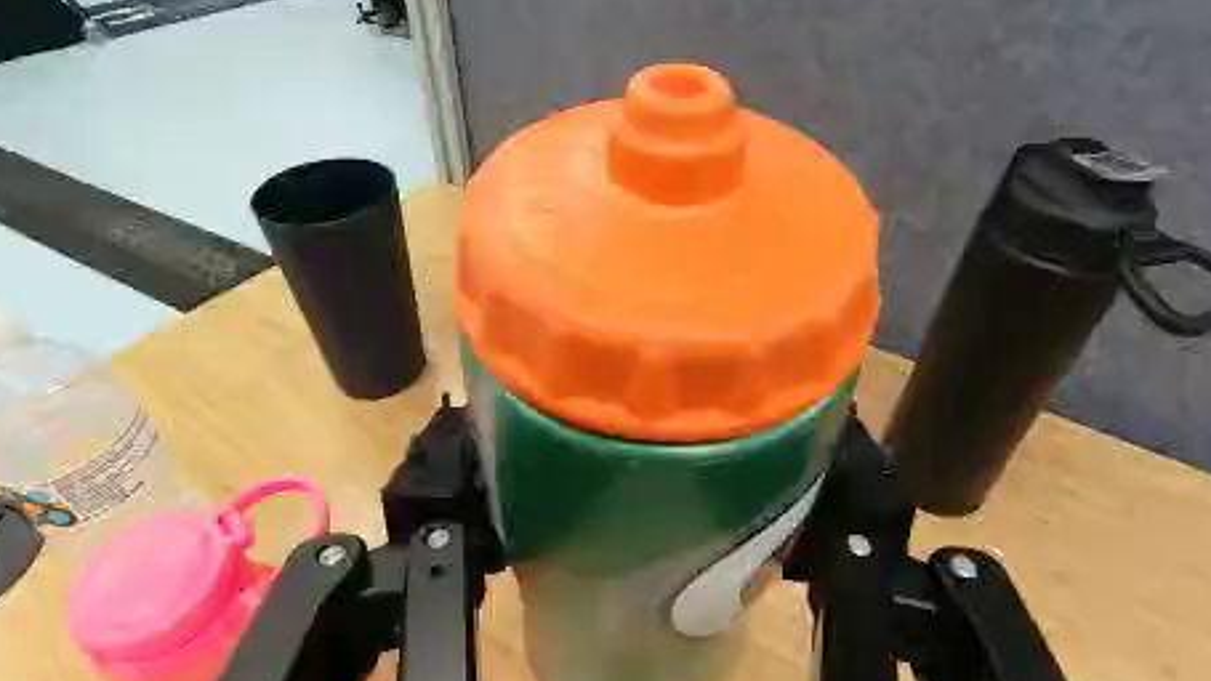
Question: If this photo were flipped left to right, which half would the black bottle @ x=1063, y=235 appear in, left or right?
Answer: Left

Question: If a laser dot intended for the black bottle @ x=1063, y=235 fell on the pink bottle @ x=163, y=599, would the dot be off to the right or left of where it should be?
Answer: Left

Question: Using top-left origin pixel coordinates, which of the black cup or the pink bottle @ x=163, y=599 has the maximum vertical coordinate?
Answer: The pink bottle

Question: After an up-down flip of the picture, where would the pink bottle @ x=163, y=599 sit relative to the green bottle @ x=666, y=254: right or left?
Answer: Left

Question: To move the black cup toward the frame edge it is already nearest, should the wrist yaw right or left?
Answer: Right

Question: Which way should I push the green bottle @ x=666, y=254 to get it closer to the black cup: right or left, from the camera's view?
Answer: Left

